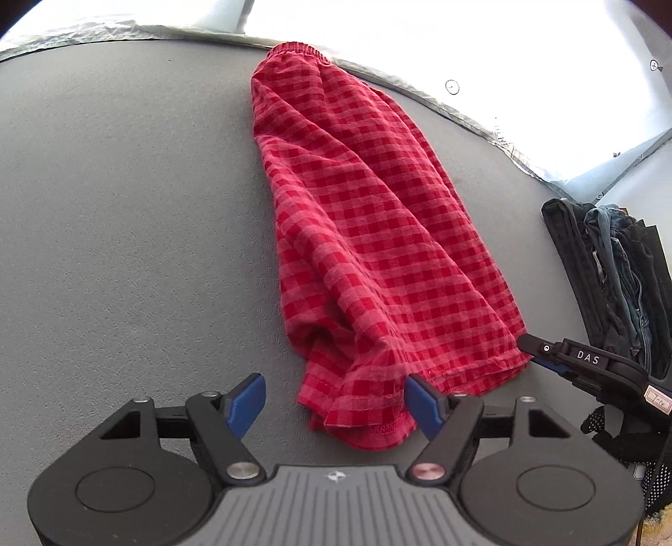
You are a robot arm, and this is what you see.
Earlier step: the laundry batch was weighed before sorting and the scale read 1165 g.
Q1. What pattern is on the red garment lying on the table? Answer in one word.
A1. Checked

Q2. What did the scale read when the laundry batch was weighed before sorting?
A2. The scale read 1165 g.

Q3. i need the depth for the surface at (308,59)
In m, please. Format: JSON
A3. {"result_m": 0.205}

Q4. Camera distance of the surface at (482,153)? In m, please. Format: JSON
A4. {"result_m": 0.315}

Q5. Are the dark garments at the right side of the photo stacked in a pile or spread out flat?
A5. They are stacked in a pile.

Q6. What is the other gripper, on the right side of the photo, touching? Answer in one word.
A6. Garment

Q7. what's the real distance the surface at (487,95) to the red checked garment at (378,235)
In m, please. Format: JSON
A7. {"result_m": 0.491}

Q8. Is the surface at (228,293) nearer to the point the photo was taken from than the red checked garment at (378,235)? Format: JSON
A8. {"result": true}

